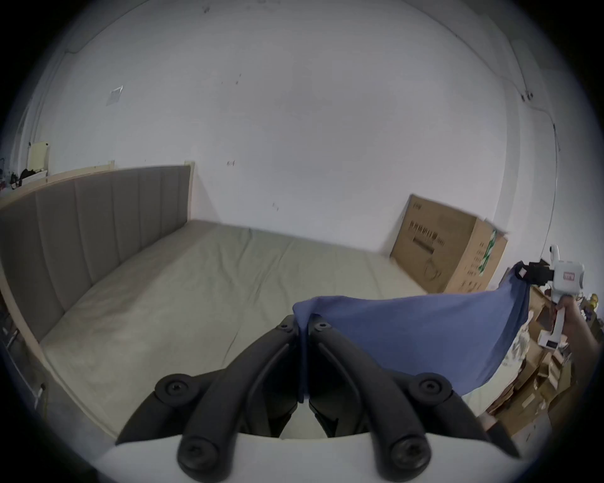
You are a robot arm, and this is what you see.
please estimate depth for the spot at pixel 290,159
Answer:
101.9 cm
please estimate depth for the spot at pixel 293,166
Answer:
103.7 cm
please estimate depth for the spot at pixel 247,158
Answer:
99.3 cm
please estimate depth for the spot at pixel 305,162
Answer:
103.2 cm
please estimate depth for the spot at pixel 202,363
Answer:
29.6 cm
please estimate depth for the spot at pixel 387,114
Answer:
91.9 cm
